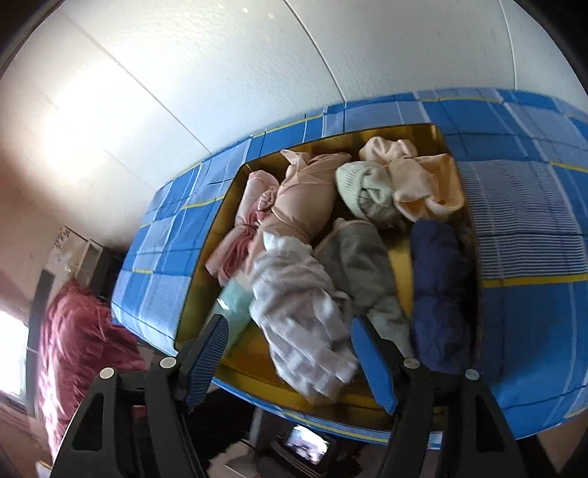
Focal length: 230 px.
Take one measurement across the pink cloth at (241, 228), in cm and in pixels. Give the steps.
True size ≈ 16.1 cm
Endpoints: (217, 279), (269, 173)
Size in the image = sqrt((269 - 217)^2 + (279 - 173)^2) = 118 px
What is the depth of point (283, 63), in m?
0.284
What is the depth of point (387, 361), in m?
0.073
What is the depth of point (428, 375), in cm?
6.2
